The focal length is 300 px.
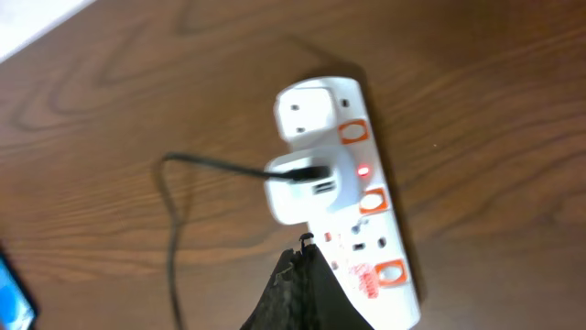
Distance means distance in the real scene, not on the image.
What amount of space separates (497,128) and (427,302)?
0.462 ft

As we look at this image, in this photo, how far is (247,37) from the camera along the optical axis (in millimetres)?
291

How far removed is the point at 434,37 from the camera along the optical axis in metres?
0.228

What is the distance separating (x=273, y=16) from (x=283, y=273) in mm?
263

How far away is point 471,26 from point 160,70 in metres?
0.304

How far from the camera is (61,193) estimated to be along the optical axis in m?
0.403

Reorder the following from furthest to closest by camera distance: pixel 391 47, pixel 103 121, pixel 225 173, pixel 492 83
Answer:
pixel 103 121 → pixel 225 173 → pixel 391 47 → pixel 492 83

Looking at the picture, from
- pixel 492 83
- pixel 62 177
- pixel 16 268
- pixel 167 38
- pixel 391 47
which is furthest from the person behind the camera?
pixel 16 268

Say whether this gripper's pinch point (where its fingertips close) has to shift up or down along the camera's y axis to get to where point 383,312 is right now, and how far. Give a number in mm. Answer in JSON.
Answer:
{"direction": "down", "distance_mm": 74}

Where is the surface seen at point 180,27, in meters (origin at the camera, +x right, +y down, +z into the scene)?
(-0.120, -0.149, 0.323)

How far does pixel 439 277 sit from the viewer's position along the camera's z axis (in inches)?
8.92

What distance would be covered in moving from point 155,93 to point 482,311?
1.214 ft

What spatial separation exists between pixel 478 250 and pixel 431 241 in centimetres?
3.2

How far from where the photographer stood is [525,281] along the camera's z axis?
0.676 feet

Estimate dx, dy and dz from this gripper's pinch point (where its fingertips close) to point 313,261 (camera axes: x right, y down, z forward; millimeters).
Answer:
(7, -8, -14)

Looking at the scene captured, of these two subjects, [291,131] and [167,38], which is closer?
[291,131]

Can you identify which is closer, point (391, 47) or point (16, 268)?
point (391, 47)

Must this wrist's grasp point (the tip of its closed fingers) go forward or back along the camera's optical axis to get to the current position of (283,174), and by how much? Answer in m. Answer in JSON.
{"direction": "forward", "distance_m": 0.117}

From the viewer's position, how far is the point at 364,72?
24.8 cm

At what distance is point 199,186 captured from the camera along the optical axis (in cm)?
31.3

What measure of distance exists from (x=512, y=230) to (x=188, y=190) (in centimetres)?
29.0

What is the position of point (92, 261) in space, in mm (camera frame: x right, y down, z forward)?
(-254, 126, 379)

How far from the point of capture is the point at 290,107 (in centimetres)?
24.2

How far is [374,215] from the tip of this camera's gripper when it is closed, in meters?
0.142

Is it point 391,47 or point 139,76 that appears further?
point 139,76

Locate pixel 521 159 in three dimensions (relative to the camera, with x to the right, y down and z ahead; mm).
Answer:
(163, -2, 207)

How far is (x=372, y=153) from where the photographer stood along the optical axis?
22.7 centimetres
